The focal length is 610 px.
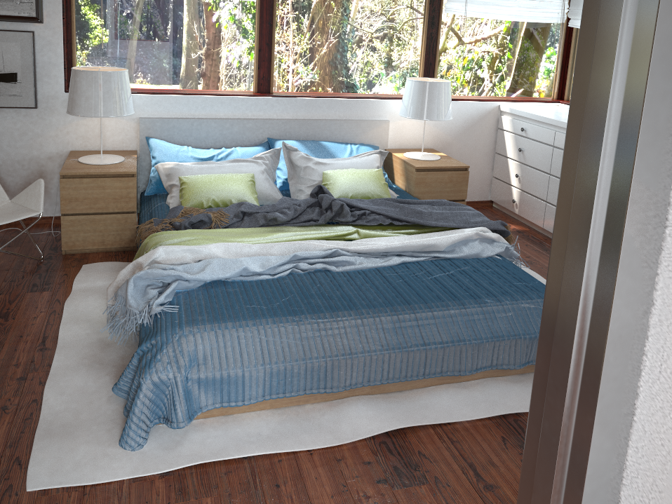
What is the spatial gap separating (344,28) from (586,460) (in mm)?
4317

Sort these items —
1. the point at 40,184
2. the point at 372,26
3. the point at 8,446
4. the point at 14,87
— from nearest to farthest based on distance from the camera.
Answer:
the point at 8,446 → the point at 40,184 → the point at 14,87 → the point at 372,26

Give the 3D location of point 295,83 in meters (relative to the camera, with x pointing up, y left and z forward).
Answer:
(1.28, 0.31, 4.56)

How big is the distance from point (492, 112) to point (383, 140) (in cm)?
101

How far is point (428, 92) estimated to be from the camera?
425 cm

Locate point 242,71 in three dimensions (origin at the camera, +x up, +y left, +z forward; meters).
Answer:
(1.33, 0.70, 4.41)

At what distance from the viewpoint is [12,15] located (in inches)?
146

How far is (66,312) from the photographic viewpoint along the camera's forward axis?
307 centimetres

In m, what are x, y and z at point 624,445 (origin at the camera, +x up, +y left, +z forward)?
(-0.19, -0.29, 0.64)

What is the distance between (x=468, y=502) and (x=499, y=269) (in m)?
1.31

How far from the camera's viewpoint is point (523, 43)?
5.00 metres

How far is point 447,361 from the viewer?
2.63m

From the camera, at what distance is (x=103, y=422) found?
7.66 ft

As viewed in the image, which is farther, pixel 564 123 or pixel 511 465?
pixel 564 123

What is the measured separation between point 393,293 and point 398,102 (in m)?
2.34

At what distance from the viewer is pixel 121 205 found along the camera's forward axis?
3.75m

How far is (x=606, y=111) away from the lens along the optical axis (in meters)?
0.54

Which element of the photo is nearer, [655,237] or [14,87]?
[655,237]

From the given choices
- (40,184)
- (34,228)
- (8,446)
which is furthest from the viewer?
(34,228)

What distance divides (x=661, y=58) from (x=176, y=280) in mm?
2396

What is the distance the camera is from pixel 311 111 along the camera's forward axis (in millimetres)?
4530

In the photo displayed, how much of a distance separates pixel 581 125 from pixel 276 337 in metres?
1.98

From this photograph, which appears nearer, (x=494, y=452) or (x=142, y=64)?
(x=494, y=452)
